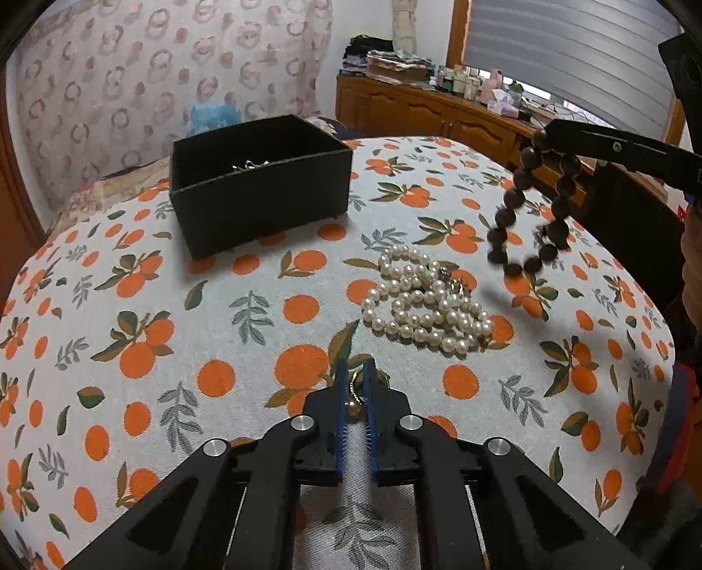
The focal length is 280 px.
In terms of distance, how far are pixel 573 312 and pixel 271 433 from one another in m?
0.23

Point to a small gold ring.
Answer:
[354,401]

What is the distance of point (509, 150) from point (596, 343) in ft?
4.02

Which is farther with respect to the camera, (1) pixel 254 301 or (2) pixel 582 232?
(2) pixel 582 232

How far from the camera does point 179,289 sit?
0.531ft

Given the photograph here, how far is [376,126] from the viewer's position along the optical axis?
5.685 feet

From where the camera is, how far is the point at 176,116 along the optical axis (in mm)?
1391

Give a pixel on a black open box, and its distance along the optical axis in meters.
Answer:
[260, 192], 0.172 meters

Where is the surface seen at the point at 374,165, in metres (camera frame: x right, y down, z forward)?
(0.027, -0.136, 0.301)

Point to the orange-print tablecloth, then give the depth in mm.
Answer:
(127, 307), 148 mm

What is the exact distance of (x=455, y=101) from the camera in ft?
3.85

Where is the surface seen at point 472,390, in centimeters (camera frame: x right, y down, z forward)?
(6.4, 5.4, 13.1)

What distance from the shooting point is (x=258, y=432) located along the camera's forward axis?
0.11m

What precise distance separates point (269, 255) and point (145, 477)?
0.16 metres

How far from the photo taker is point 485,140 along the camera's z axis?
1.12 meters

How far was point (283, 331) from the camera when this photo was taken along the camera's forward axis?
0.15 metres

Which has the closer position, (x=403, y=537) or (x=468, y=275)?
(x=403, y=537)

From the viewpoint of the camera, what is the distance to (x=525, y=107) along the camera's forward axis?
1143 millimetres

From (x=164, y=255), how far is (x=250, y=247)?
72 mm

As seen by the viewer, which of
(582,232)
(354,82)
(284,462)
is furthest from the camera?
(354,82)
